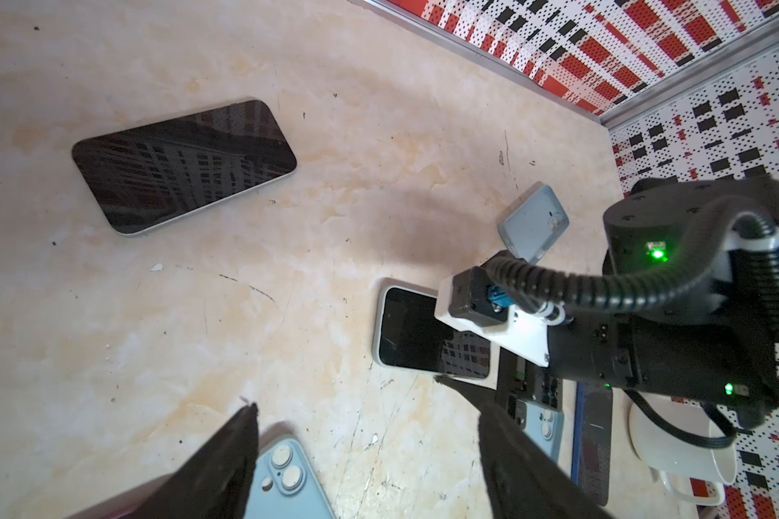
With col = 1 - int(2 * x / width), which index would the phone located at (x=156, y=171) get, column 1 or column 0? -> Column 1.
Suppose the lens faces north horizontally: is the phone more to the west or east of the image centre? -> West.
